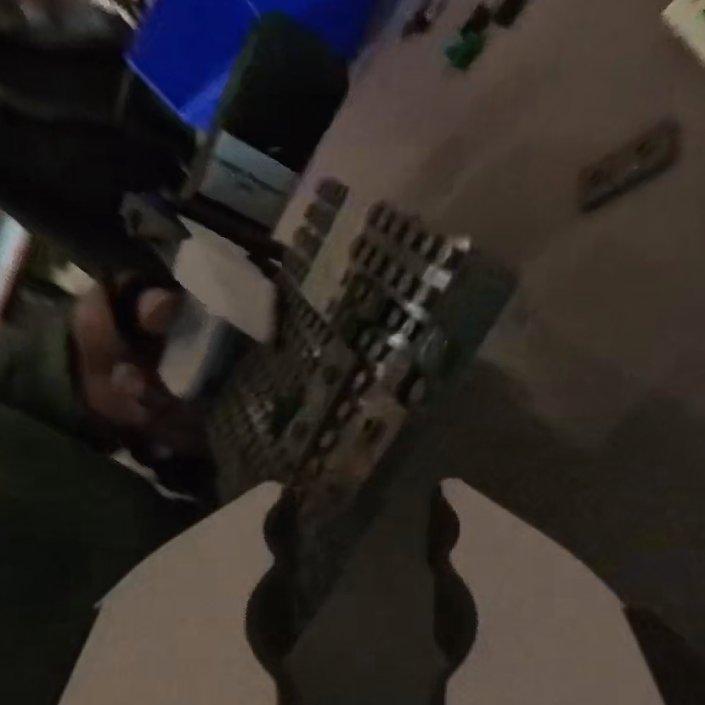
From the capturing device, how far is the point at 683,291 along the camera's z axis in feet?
0.683

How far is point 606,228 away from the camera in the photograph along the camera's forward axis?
0.811 ft

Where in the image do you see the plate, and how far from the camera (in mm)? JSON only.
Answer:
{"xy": [366, 336], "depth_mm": 168}

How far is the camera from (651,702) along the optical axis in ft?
0.232

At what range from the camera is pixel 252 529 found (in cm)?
10.7

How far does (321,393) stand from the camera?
0.176 metres

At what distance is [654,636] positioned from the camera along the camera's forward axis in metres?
0.082

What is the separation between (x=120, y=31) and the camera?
1.665 metres

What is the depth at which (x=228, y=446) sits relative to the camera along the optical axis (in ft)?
0.724
